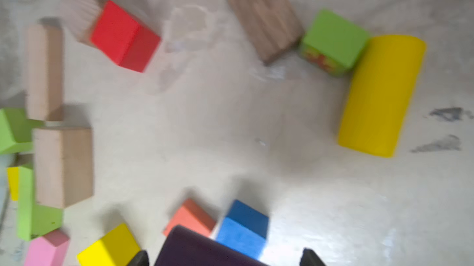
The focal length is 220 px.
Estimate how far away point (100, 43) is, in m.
0.154
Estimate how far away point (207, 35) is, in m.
0.165
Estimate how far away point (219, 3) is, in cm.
16.0
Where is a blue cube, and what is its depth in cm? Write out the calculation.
Location: (242, 232)
Endpoints: (223, 218), (266, 239)
Span in the image = sqrt((266 - 223)^2 + (239 - 218)^2) = 48 px
True span ≈ 2.9 cm
Distance = focal length * true span / span in the image = 220 * 2.9 / 48 = 13.3 cm
